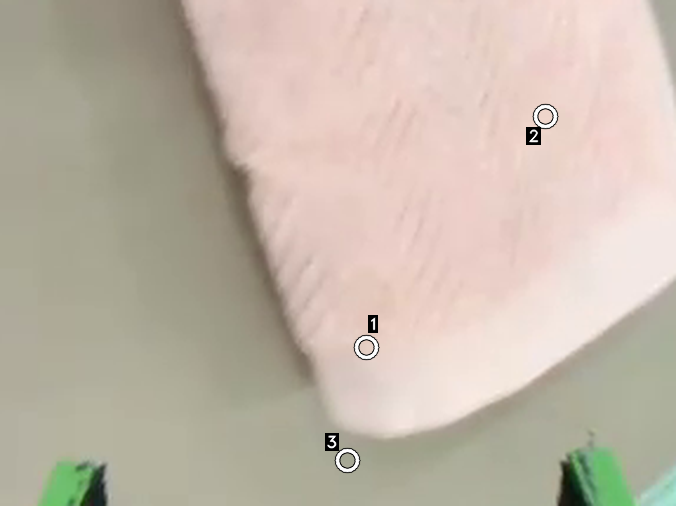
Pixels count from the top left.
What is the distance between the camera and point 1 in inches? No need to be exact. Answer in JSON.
{"result_in": 12}
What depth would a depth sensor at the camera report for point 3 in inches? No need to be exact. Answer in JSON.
{"result_in": 15}
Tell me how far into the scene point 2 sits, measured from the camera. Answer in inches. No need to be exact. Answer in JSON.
{"result_in": 12}
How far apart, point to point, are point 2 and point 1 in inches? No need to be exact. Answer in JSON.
{"result_in": 4}
